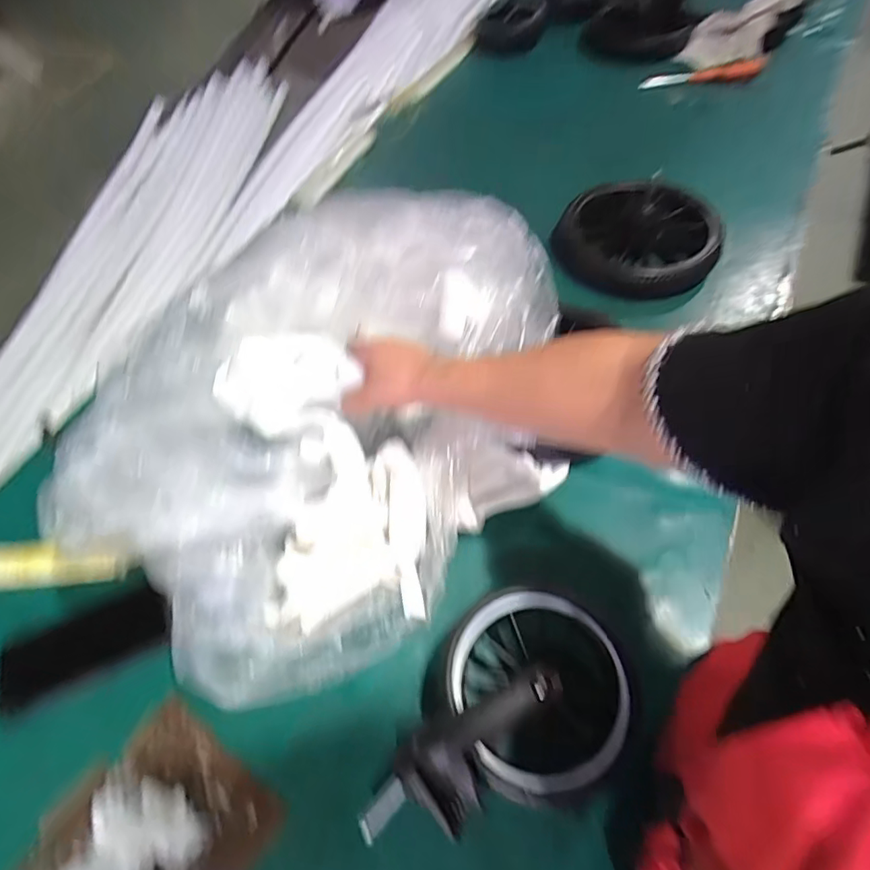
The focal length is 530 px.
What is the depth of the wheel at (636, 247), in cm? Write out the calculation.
Edge pixels: (549, 240), (723, 240)
Physical size: about 26.0 cm
Apparent size = 723 - 549 = 174 px
Depth = focal length * physical size / apparent size = 530 * 26.0 / 174 = 79.2 cm
